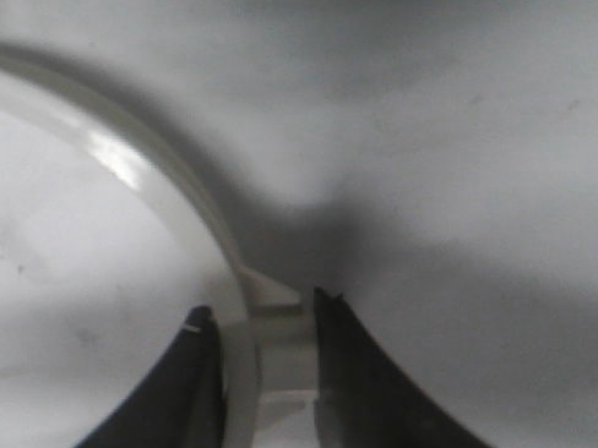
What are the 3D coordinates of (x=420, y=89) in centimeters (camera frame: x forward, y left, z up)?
(12.3, -2.5, 2.7)

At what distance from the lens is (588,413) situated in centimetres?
15.0

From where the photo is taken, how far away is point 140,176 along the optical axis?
0.102m

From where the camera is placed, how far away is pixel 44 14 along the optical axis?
0.370ft

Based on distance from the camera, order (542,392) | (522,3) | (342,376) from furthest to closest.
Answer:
1. (542,392)
2. (522,3)
3. (342,376)

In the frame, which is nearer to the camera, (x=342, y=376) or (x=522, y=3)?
(x=342, y=376)

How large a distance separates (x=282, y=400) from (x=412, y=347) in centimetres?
3.7

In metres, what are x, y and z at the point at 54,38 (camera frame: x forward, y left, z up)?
(0.114, 0.048, 0.036)

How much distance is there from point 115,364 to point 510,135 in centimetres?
9.9

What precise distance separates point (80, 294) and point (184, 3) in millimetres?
66

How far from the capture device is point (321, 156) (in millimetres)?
126

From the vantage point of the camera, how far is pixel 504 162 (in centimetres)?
12.9

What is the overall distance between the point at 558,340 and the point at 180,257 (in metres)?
0.087

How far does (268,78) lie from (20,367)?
3.35 inches

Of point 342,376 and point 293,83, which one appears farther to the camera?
point 293,83

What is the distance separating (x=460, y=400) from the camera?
146 mm

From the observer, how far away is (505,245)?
13.5 cm

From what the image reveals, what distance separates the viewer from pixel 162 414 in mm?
78

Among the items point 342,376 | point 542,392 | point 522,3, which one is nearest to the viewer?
point 342,376

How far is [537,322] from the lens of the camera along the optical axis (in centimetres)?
14.2

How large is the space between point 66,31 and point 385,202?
74mm

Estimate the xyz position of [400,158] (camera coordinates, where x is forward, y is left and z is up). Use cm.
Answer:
(12.7, -2.1, 1.4)

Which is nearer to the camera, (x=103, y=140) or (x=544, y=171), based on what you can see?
(x=103, y=140)
